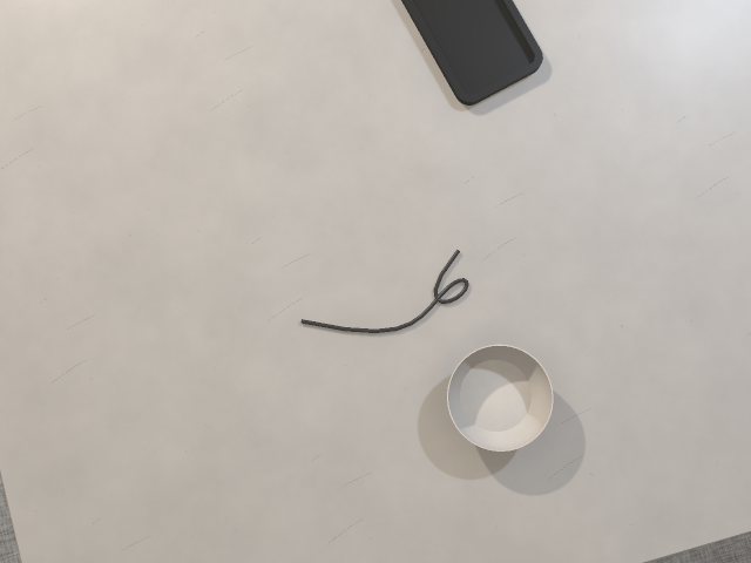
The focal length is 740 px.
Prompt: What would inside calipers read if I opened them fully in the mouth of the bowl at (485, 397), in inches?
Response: 3.9

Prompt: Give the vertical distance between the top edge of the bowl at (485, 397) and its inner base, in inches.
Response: 1.1

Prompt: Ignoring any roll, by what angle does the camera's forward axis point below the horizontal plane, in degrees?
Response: 85

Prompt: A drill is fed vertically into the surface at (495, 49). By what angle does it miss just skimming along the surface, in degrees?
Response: 90

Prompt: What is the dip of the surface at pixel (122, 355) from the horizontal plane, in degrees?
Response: 0

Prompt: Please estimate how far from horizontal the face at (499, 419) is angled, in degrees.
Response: 0

